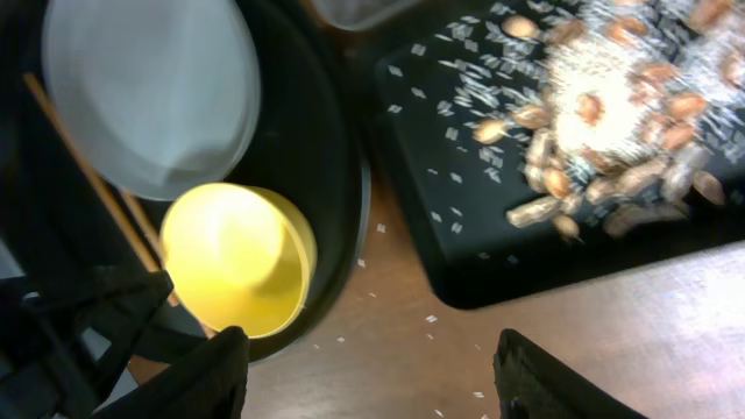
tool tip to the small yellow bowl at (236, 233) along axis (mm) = 209
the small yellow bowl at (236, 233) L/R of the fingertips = left
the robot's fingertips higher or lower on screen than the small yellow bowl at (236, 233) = lower
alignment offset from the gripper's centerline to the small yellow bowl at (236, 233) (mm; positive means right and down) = [-113, 81]
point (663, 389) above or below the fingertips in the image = below
